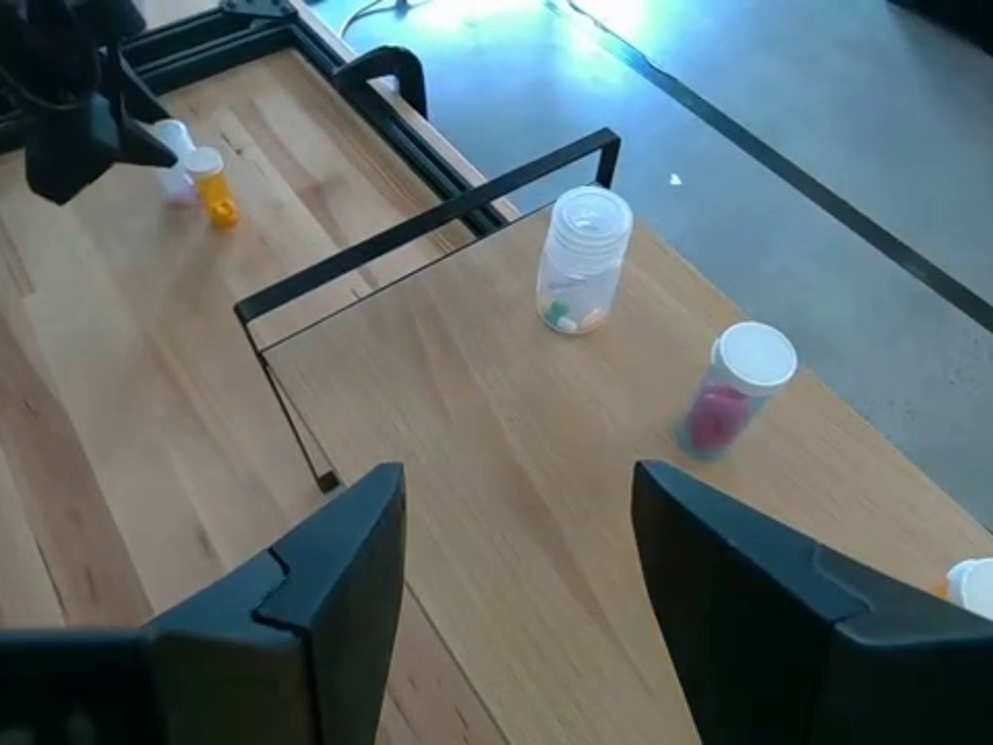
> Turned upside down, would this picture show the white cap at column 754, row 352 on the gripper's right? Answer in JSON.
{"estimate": "no"}
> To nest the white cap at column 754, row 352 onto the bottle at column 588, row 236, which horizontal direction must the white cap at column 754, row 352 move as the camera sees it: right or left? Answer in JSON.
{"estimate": "left"}
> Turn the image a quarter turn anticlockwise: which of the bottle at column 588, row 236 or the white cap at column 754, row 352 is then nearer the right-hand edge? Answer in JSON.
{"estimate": "the white cap"}
